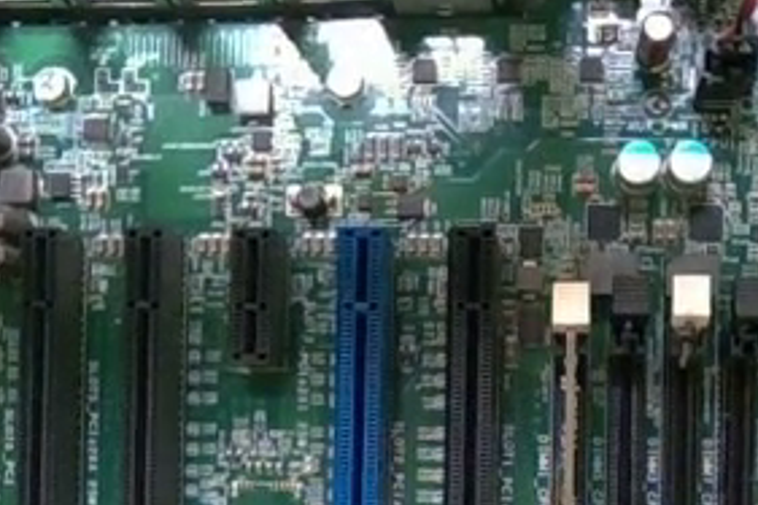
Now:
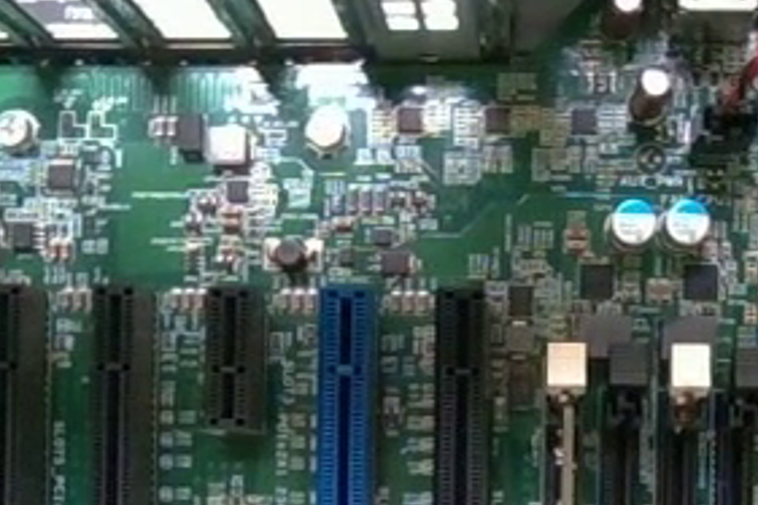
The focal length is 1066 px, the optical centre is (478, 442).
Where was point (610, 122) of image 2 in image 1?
[618, 70]
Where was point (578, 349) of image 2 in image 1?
[583, 286]
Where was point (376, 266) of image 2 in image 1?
[392, 209]
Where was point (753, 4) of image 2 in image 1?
out of view
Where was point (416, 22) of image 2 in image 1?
out of view
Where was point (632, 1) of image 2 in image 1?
out of view
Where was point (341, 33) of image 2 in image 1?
out of view
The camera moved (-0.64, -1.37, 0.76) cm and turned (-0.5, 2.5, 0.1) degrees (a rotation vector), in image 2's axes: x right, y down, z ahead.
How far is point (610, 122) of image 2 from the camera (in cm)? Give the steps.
Same point in image 1: (618, 70)
Lens distortion: small
With the camera's turn undone = (618, 70) rotated by (0.5, -2.5, -0.1) degrees = (571, 61)
Disparity in y = 61 − 122 = -61 px
Pixels from centre = 61 − 442 = -381 px
Depth = (focal length × move down − pixels from centre × move ahead) / disparity = (1066 × (-1.37) − (-381) × 0.76) / (-61) = (-1460.42 − (-289.56)) / (-61) = -1170.86 / (-61) = 19.2 cm
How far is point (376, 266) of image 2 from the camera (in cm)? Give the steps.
Same point in image 1: (392, 209)
Lens distortion: small
With the camera's turn undone = (392, 209) rotated by (0.5, -2.5, -0.1) degrees = (344, 198)
Disparity in y = 198 − 266 = -68 px
Pixels from centre = 198 − 442 = -244 px
Depth = (focal length × move down − pixels from centre × move ahead) / disparity = (1066 × (-1.37) − (-244) × 0.76) / (-68) = (-1460.42 − (-185.44)) / (-68) = -1274.98 / (-68) = 18.7 cm
